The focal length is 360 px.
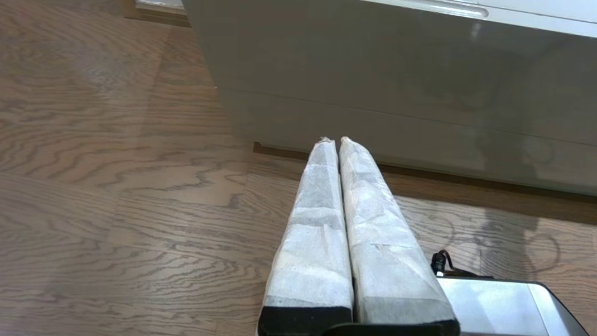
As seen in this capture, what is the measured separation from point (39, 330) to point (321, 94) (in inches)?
33.43

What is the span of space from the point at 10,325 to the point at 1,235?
0.710 ft

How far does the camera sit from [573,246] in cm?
91.3

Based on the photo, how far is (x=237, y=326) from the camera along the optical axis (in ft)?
2.81

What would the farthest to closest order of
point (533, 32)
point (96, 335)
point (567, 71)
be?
point (96, 335) → point (567, 71) → point (533, 32)

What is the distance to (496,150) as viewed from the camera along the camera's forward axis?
70.6 cm

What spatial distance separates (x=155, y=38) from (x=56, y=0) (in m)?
0.33

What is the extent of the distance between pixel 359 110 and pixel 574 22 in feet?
1.05

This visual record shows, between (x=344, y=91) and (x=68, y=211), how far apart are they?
769 millimetres

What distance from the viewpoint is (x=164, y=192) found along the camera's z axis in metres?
0.94

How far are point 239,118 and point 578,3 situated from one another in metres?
0.57

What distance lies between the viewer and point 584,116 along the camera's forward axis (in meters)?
0.53

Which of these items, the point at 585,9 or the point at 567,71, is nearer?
the point at 585,9

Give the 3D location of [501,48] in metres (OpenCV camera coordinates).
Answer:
(0.236, -0.138, 0.413)

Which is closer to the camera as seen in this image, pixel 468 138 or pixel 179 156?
pixel 468 138

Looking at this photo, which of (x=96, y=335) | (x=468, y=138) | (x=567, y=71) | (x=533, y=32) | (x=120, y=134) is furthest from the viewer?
(x=120, y=134)

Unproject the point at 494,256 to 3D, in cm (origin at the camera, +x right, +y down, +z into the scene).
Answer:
(50.1, 22.6, 90.7)

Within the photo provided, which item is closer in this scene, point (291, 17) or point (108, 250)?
point (291, 17)

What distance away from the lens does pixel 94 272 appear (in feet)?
2.88

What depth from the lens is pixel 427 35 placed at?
0.41 meters

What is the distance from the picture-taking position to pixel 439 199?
946 mm

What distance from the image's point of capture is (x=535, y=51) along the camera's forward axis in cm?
40.8

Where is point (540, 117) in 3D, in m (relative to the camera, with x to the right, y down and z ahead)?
(0.378, -0.079, 0.552)
